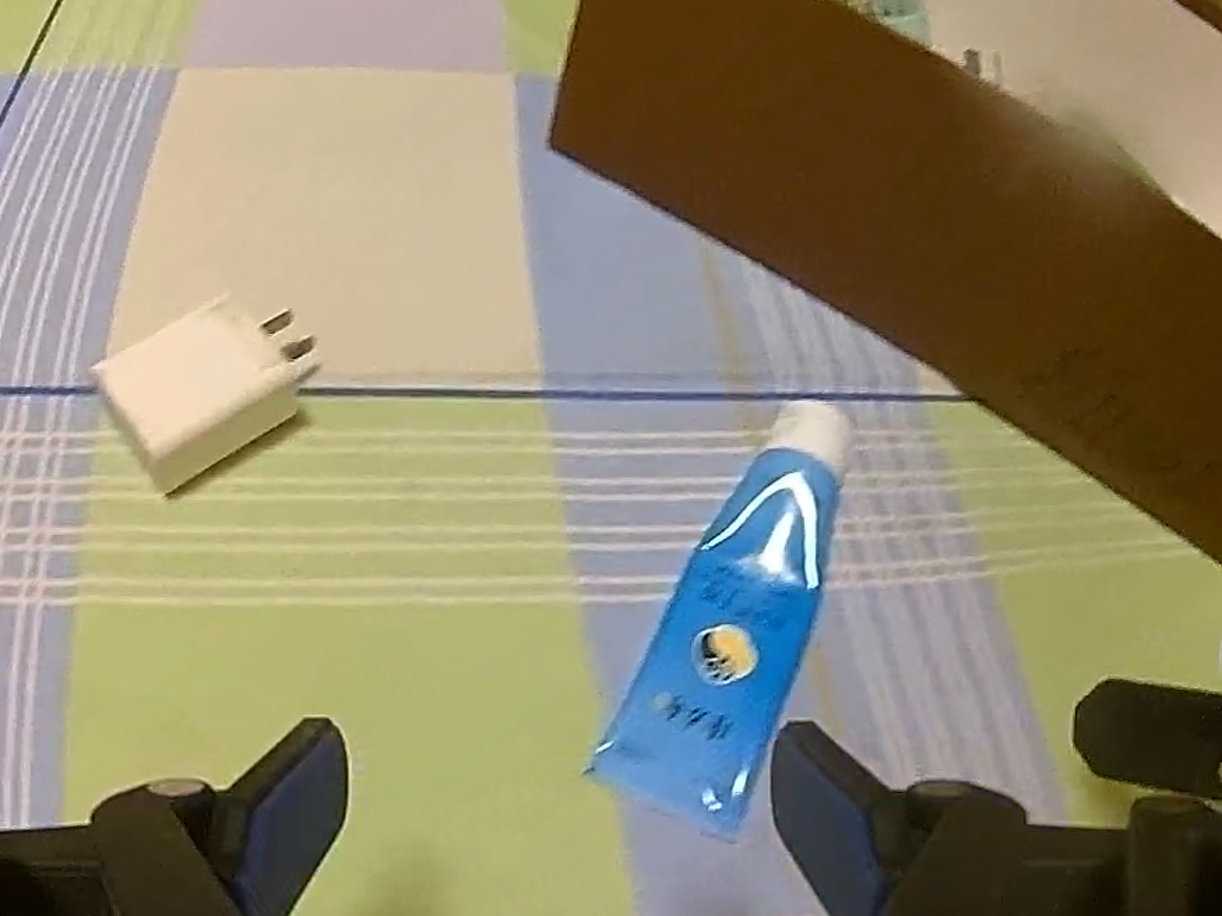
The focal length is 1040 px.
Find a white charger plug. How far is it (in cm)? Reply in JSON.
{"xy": [197, 391], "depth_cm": 28.6}
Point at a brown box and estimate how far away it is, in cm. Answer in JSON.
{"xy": [1144, 246], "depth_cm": 29.4}
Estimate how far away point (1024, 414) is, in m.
0.369
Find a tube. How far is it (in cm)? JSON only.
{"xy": [694, 725], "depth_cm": 28.1}
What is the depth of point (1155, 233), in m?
0.288
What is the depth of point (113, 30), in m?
0.402
